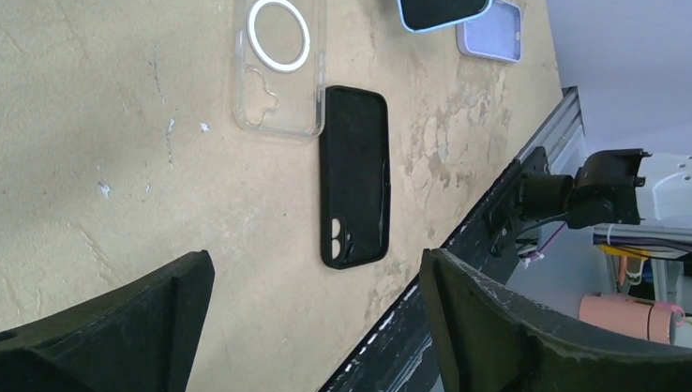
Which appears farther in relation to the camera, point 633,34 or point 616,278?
point 616,278

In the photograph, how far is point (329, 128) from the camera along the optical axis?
12.88 inches

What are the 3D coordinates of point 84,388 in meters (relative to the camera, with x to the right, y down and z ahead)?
(-0.048, 0.035, 0.073)

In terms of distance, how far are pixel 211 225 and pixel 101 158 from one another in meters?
0.077

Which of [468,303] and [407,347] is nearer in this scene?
[468,303]

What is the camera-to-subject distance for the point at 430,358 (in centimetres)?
43.2

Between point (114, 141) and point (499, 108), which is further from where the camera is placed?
point (499, 108)

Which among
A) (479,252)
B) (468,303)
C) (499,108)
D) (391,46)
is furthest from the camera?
(499,108)

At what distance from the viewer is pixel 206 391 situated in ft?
0.876

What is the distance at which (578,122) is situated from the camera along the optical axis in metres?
0.742

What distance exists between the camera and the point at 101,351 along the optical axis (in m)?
0.078

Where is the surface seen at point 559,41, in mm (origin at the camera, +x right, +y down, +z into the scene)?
(370, -268, 697)

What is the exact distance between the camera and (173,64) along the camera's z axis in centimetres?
24.5

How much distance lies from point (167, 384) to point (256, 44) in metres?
0.237

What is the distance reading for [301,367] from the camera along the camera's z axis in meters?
0.322

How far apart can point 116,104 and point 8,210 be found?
0.076 m

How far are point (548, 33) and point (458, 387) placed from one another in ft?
2.303

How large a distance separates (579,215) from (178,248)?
455 millimetres

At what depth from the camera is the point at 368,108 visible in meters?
0.359

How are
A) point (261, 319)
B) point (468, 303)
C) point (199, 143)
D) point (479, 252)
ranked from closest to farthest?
point (468, 303)
point (199, 143)
point (261, 319)
point (479, 252)

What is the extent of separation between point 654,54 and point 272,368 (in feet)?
2.346

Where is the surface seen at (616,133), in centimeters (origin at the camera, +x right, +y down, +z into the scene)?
(48.5, -11.2, 72.3)

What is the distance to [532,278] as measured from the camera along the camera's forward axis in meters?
0.622
